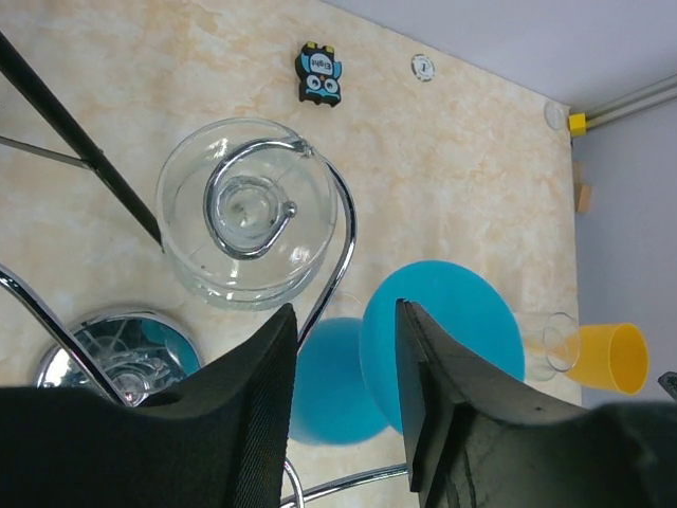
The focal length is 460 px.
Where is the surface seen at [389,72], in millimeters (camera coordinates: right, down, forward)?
(70, -246, 616)

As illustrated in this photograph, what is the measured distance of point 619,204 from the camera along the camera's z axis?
2.568ft

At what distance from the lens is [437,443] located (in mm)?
82

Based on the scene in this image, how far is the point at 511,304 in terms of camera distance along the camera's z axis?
0.676m

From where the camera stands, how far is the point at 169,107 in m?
0.471

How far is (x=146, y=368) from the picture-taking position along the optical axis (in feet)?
1.357

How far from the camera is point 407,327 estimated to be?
4.84 inches

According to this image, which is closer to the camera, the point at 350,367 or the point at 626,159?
the point at 350,367

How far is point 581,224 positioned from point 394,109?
1.537 feet

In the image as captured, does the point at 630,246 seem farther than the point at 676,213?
Yes

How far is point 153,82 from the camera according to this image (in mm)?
466

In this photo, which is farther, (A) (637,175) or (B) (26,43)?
(A) (637,175)

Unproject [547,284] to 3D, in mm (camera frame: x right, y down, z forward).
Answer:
(336, 48, 721)

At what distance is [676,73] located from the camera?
690 millimetres

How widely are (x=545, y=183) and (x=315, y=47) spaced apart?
1.456 feet

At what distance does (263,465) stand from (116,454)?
0.166ft

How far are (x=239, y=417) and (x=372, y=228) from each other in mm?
508
